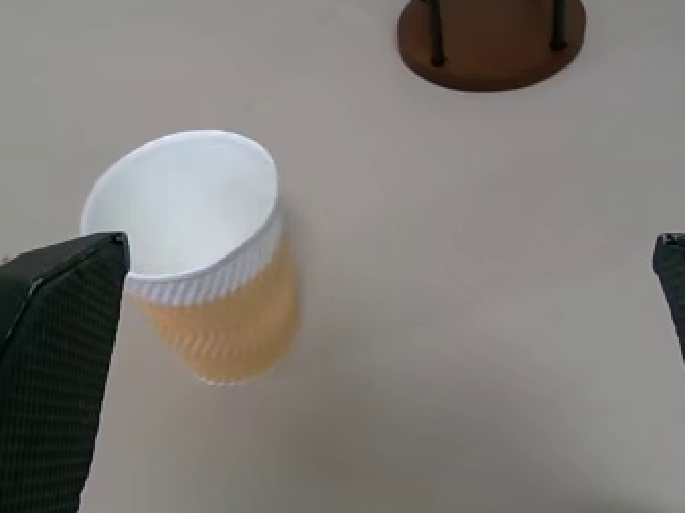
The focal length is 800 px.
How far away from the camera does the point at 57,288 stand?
0.078m

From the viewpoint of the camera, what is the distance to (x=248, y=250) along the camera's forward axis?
0.867 ft

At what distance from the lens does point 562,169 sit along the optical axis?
1.209 ft

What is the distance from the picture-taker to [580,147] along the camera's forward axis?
1.229 feet

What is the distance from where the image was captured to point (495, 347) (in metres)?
0.316

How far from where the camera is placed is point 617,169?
36.3cm

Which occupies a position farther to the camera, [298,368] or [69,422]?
[298,368]

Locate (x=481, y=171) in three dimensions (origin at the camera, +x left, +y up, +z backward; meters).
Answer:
(-0.065, 0.040, -0.376)

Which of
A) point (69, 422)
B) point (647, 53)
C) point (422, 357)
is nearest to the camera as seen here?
point (69, 422)

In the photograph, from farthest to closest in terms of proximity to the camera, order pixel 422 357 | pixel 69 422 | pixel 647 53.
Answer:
pixel 647 53
pixel 422 357
pixel 69 422

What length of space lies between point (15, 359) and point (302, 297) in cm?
28.0

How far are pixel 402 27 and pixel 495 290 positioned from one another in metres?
0.182

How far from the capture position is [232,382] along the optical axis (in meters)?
0.324

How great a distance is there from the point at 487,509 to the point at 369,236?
132 mm

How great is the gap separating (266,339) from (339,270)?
2.16 inches

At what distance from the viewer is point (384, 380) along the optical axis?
31.6 centimetres

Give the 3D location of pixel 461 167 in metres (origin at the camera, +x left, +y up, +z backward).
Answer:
(-0.056, 0.043, -0.379)

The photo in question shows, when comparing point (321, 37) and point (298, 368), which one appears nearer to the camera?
point (298, 368)

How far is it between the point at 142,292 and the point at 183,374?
0.076 metres

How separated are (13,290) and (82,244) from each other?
0.020 metres

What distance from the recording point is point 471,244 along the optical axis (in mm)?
350

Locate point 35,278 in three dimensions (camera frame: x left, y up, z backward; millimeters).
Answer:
(30, -2, -76)

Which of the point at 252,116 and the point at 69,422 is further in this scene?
the point at 252,116
